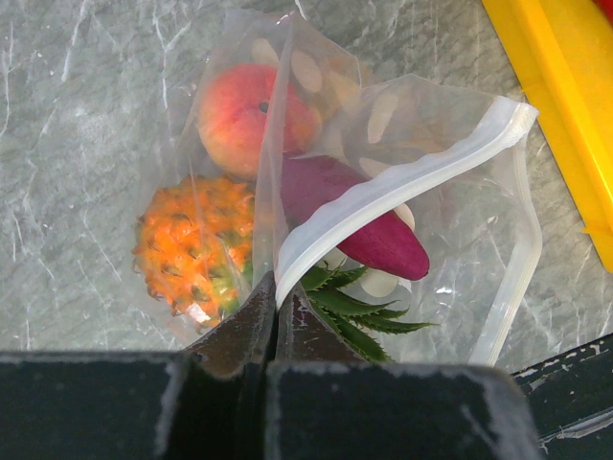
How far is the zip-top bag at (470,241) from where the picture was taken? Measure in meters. 0.345
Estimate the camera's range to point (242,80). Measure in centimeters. 26.5
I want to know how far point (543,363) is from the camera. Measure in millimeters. 358
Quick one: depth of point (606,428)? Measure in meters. 0.360
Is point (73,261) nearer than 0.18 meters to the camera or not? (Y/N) N
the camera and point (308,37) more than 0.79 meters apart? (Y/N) N
